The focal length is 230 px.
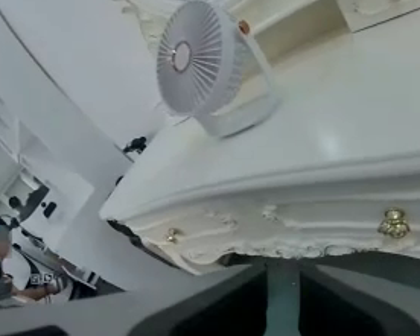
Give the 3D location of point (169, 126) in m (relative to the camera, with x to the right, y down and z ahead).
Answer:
(-0.119, -0.117, 0.687)

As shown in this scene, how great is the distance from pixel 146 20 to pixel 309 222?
59.7 centimetres

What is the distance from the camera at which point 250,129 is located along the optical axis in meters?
0.279

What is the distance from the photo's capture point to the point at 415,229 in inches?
6.07

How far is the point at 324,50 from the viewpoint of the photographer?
29.6cm

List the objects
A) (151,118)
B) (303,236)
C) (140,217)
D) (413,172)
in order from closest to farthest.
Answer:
(413,172) < (303,236) < (140,217) < (151,118)

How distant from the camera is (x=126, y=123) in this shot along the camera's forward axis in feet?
3.138

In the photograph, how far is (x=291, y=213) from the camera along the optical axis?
0.848 ft

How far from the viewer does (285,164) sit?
0.602 feet

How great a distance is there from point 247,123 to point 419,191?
0.668 ft

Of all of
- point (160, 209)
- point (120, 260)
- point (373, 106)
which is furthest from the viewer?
point (120, 260)

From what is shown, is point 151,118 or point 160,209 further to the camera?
point 151,118

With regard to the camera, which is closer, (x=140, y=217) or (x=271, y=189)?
(x=271, y=189)

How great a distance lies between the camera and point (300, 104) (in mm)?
237

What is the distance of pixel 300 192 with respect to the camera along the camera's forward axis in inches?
7.38

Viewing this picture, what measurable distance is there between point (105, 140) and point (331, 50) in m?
1.091

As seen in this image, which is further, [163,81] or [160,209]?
[160,209]

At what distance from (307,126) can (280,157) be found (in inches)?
1.59

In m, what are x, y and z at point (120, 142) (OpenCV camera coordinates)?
(-0.417, -0.116, 1.105)

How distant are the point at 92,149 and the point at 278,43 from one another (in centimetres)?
99.6

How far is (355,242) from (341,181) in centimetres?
15.4

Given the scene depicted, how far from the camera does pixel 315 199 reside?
0.205m

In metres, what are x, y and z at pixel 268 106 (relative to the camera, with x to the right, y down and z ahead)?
(0.067, -0.073, 0.262)
